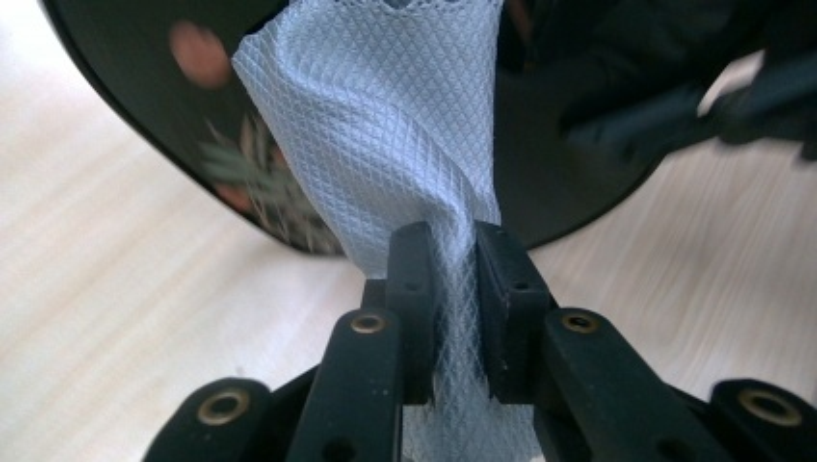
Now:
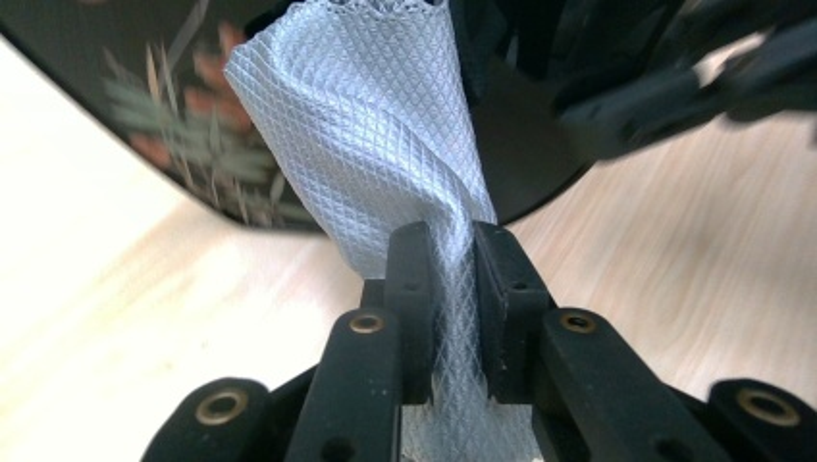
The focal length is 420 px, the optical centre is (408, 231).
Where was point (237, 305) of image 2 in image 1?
[290, 326]
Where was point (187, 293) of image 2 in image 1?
[247, 317]
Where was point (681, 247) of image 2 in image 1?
[682, 262]
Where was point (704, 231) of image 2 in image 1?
[704, 247]
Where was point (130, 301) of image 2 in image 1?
[199, 325]
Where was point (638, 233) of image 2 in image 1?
[643, 251]
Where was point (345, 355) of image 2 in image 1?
on the gripper
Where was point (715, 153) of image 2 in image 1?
[716, 171]
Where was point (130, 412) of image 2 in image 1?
hidden
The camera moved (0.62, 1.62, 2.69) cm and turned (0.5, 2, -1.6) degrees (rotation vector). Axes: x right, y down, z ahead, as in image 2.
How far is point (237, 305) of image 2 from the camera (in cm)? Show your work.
Same point in image 1: (290, 326)
Lens distortion: small
Without the rotation = (290, 326) rotated by (-0.5, -2, 1.6) degrees = (271, 327)
Disparity in x = 271 - 237 = 34 px
Pixels from centre = 271 - 408 = -137 px
Depth = (focal length * move right - pixels from centre * move ahead) / disparity = (420 * 0.62 - (-137) * 2.69) / 34 = (260.4 - (-368.53)) / 34 = 628.93 / 34 = 18.5 cm
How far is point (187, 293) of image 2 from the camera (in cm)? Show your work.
Same point in image 1: (247, 317)
Lens distortion: small
Without the rotation = (247, 317) rotated by (-0.5, -2, 1.6) degrees = (227, 317)
Disparity in x = 227 - 187 = 40 px
Pixels from centre = 227 - 408 = -181 px
Depth = (focal length * move right - pixels from centre * move ahead) / disparity = (420 * 0.62 - (-181) * 2.69) / 40 = (260.4 - (-486.89)) / 40 = 747.29 / 40 = 18.7 cm
